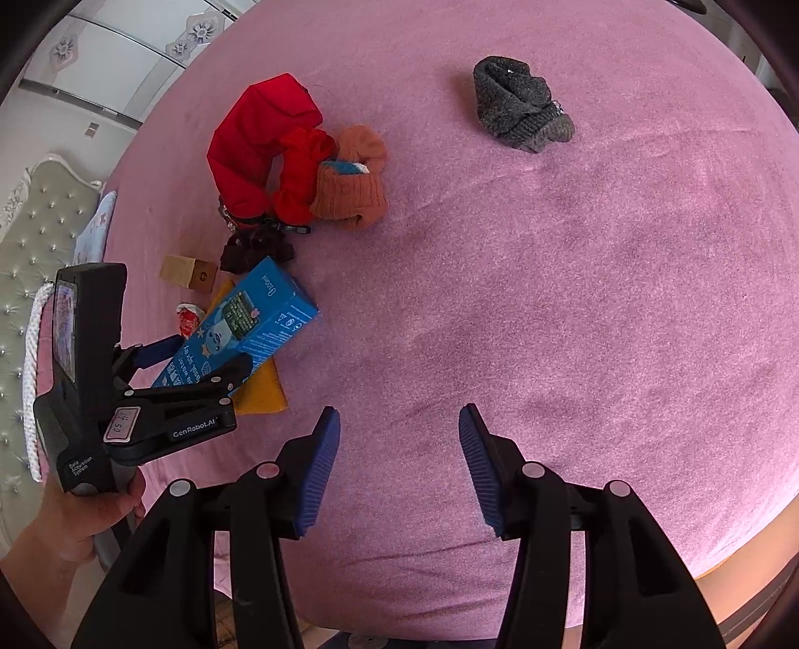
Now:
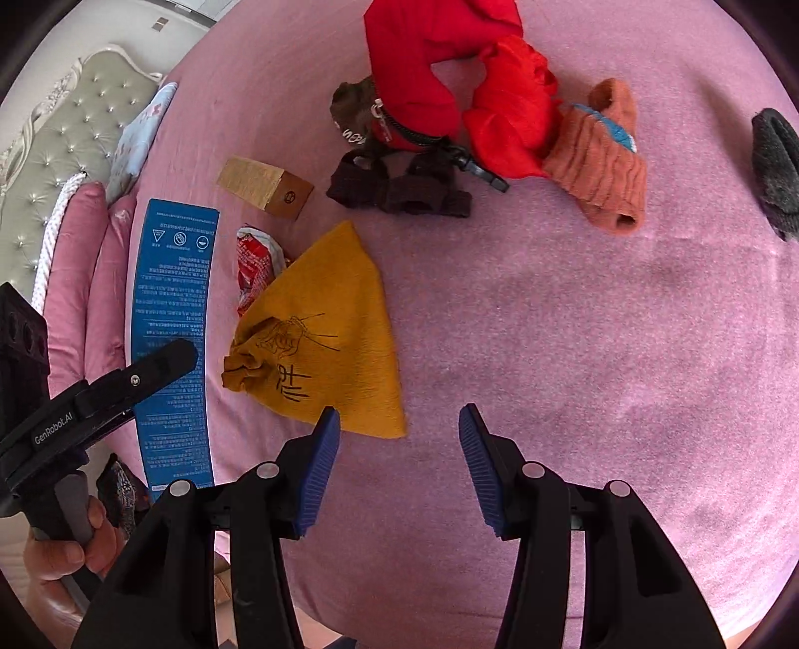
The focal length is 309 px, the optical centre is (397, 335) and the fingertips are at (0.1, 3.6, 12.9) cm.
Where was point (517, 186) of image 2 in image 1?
[312, 226]
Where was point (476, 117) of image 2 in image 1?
[276, 195]
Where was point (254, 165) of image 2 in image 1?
[180, 259]
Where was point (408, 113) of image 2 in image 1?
[237, 209]
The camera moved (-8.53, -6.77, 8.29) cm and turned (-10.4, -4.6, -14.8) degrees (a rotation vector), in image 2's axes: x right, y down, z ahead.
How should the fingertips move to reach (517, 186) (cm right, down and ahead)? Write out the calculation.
In image 1: (312, 226)
Lens distortion: too large to triangulate
Depth ≈ 14.9 cm
Right of the camera ≈ 6.7 cm
Down from the camera ≈ -8.3 cm
Offset = (right, down, depth) − fingertips = (6.7, -8.3, 14.9) − (0.1, 3.6, 12.9) = (6.6, -11.9, 2.0) cm
Between the fingers? no
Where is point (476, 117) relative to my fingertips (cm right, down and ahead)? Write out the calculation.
In image 1: (276, 195)
Lens distortion: too large to triangulate
Depth ≈ 12.0 cm
Right of the camera ≈ 3.9 cm
Down from the camera ≈ -10.7 cm
Offset = (right, down, depth) − fingertips = (3.9, -10.7, 12.0) − (0.1, 3.6, 12.9) = (3.8, -14.3, -0.9) cm
Between the fingers? no
